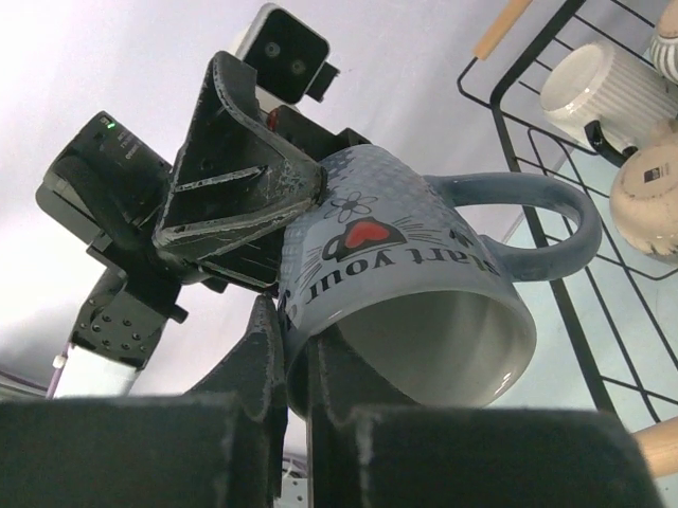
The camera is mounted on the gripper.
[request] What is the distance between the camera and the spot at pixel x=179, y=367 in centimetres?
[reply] About 78.5 cm.
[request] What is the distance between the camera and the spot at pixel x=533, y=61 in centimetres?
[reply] About 50.9 cm.
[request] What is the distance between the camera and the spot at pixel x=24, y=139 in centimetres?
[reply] About 57.5 cm.
